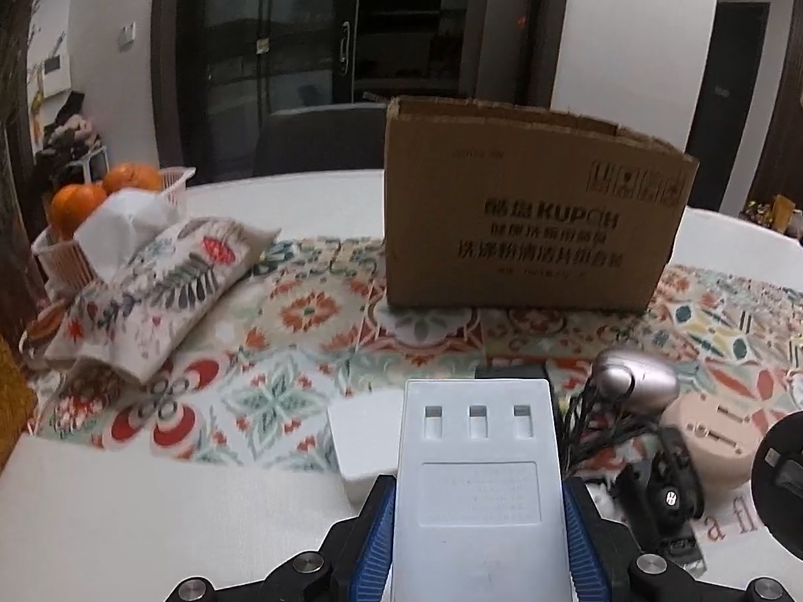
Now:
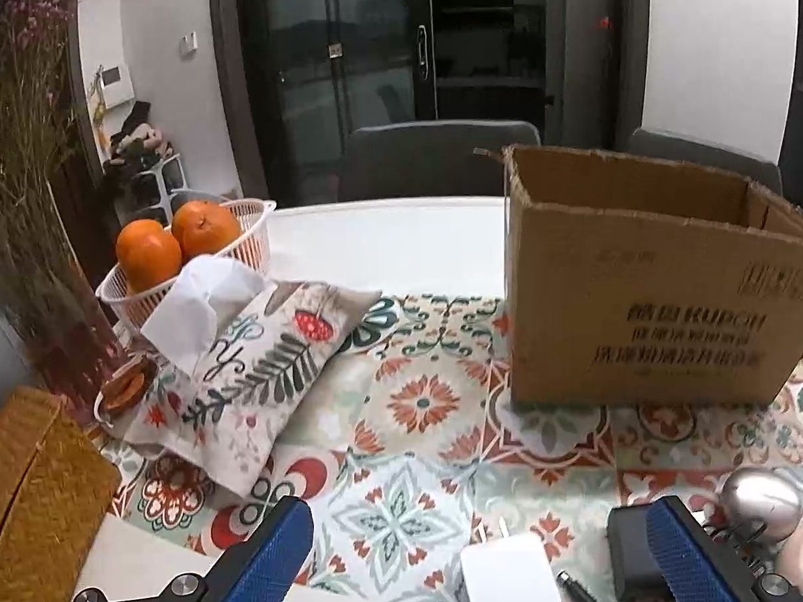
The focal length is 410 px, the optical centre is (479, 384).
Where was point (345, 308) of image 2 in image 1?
[248, 241]
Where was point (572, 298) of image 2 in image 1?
[433, 193]
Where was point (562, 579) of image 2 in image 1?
hidden
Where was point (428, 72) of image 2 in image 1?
[348, 67]
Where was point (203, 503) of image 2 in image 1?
[107, 407]
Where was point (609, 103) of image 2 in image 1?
[519, 100]
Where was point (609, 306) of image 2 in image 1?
[466, 200]
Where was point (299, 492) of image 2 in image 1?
[193, 385]
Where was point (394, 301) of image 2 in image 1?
[293, 244]
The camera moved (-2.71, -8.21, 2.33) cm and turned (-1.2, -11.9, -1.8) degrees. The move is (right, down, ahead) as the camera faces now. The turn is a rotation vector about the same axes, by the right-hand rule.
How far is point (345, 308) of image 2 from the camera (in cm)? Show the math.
Match in image 1: (248, 241)
Lens distortion: too large to triangulate
Estimated depth ~ 33.7 cm
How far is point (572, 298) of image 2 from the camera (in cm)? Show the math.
Match in image 1: (433, 193)
Lens distortion: too large to triangulate
Estimated depth ~ 22.1 cm
